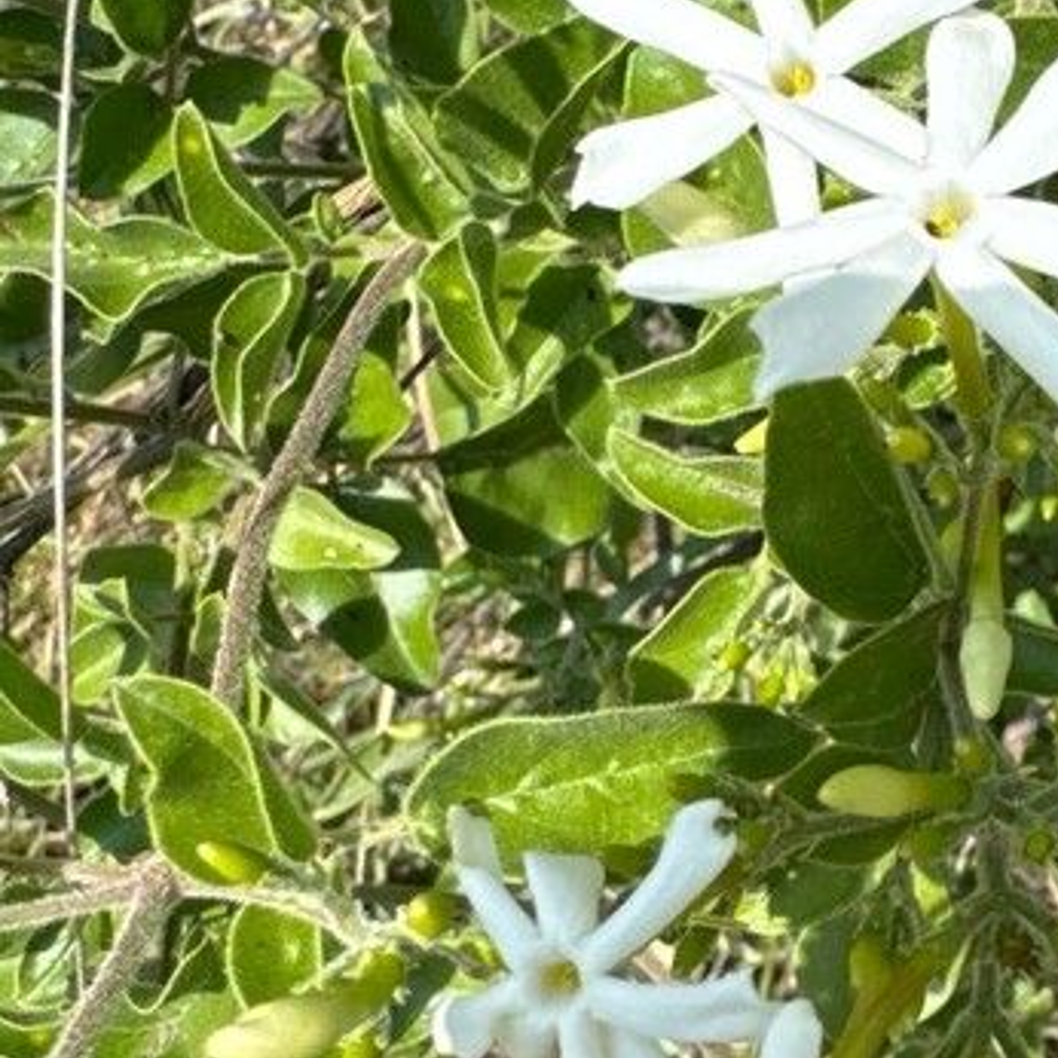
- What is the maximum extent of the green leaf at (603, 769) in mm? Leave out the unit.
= 22
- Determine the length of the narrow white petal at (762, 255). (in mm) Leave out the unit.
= 14
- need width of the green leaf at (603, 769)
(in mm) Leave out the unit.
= 7
